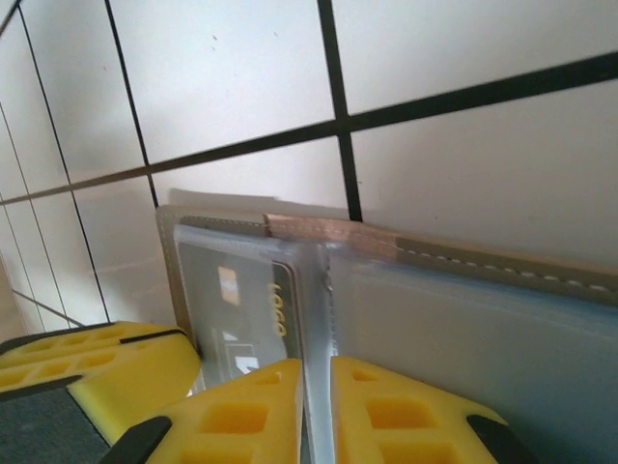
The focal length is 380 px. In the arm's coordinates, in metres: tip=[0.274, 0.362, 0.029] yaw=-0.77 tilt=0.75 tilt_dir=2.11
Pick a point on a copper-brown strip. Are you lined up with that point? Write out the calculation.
Copper-brown strip: pixel (328, 232)
Going straight down, the gripper lands at: (329, 368)
Offset right in the image ~ -0.007 m
Offset up in the image ~ 0.033 m
Image right, in the arm's axes = (cos(yaw), sin(yaw)) = (cos(-0.77), sin(-0.77)) = (0.718, -0.696)
Image up, in the arm's axes = (-sin(yaw), cos(yaw)) = (0.696, 0.718)
Move = offset right * image right + offset up * image up = -0.007 * (0.718, -0.696) + 0.033 * (0.696, 0.718) = (0.018, 0.029) m
Target = tip + move = (0.274, 0.362) + (0.018, 0.029) = (0.292, 0.391) m
Length of the move = sqrt(0.018**2 + 0.029**2) = 0.034 m
Lined up (within 0.02 m)? 0.034 >= 0.02, so no
